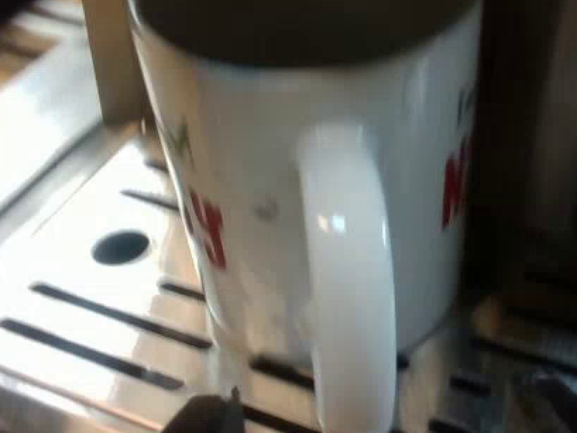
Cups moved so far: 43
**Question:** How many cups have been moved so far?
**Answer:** So far, 43 cups have been moved.

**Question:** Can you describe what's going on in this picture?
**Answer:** A white mug with red lettering sits on a shiny metal surface with long slots and a round hole in it. Its handle points toward the camera, and the area to the right is dark. Dark tips, probably part of a gripper, show along the bottom edge.

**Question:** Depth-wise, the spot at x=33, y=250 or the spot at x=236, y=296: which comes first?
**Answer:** spot at x=236, y=296

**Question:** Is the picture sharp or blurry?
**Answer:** Rather blurry.

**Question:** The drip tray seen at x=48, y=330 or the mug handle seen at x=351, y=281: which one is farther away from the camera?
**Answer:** drip tray

